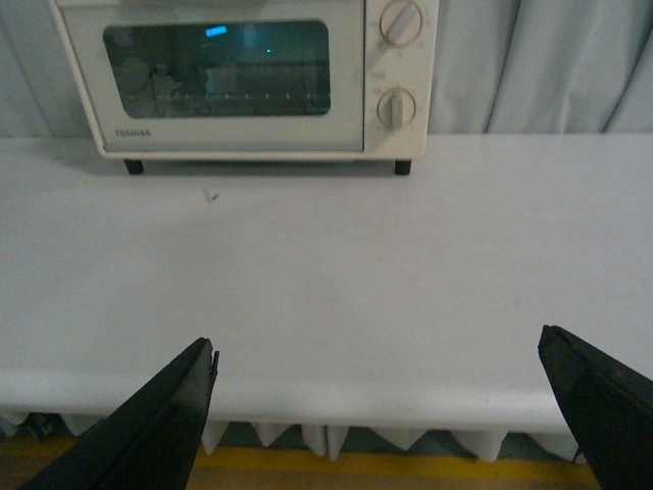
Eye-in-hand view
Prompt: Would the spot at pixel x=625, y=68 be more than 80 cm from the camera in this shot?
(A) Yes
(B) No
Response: B

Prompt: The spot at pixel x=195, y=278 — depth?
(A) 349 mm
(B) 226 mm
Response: A

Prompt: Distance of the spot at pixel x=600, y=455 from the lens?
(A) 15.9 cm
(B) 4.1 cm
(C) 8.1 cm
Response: C

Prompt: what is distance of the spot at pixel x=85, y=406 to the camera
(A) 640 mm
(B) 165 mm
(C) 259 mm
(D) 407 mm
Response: C

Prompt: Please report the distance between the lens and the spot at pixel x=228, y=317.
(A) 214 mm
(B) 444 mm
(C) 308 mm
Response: C

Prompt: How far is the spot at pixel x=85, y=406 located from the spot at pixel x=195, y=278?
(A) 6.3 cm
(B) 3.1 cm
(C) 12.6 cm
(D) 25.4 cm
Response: C

